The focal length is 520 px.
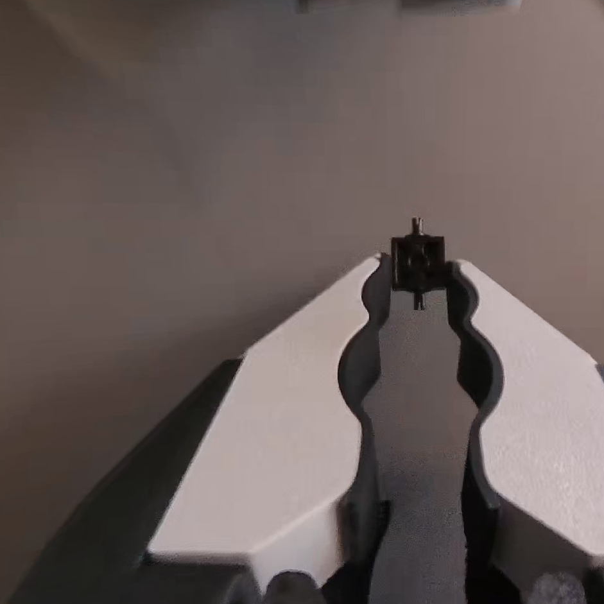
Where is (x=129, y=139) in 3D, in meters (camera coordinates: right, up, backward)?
(-0.057, 0.058, -0.205)

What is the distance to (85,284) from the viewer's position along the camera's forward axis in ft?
0.63

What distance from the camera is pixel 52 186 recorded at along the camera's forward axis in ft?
0.67

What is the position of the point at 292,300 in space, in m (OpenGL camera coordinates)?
(-0.001, 0.001, -0.174)

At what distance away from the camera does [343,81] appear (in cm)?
19.5

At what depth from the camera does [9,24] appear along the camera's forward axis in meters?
0.23

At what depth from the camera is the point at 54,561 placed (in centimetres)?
7.1

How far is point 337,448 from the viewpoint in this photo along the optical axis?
7.8cm

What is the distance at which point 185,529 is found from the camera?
0.07 metres

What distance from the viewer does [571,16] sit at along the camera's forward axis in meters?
0.18

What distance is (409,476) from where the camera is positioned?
14.9 centimetres
